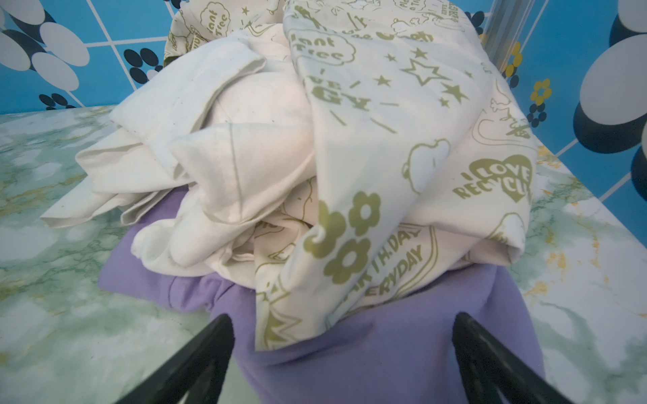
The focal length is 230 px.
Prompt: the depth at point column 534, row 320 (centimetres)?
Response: 14.7 centimetres.

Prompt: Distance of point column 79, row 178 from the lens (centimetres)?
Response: 25.7 centimetres.

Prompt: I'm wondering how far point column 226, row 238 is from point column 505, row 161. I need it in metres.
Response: 0.151 metres.

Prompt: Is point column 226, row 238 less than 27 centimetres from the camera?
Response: Yes.

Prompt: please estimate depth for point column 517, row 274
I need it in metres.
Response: 0.166 metres.

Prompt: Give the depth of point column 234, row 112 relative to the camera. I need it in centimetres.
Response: 13.2 centimetres.

